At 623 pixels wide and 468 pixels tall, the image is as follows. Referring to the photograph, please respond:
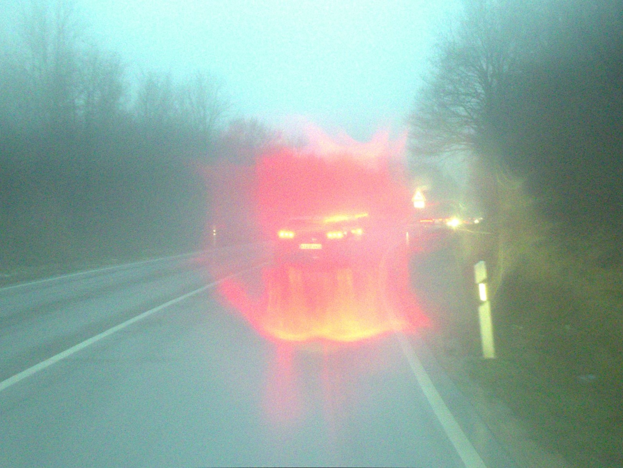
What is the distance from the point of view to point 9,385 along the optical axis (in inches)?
457

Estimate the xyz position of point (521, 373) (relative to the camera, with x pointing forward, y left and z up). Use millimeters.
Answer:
(13768, -2167, -1421)

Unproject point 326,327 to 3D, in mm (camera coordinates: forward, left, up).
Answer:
(29799, -325, -2062)

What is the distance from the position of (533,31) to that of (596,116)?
276 centimetres

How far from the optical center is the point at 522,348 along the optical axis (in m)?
14.5

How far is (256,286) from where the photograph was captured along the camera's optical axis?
1179 inches

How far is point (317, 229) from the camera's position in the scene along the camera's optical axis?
2981cm

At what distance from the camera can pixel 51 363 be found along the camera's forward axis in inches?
534

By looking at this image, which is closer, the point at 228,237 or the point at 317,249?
the point at 317,249

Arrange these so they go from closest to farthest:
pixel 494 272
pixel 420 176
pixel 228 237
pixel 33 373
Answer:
pixel 33 373 → pixel 494 272 → pixel 228 237 → pixel 420 176

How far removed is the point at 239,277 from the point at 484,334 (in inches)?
625

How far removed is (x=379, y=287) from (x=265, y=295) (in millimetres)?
2548

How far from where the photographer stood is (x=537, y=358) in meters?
14.5

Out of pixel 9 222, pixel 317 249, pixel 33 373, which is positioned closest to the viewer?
pixel 33 373

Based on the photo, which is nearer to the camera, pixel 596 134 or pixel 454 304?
pixel 454 304

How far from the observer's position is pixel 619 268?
23568 mm

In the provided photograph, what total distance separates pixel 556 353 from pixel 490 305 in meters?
0.92

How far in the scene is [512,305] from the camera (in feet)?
47.7

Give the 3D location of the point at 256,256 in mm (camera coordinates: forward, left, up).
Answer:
(29840, 1230, -488)

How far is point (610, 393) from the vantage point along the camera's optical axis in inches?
517

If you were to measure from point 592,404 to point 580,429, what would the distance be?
1.50 meters

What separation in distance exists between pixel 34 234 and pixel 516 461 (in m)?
45.7

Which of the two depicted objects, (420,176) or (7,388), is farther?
(420,176)
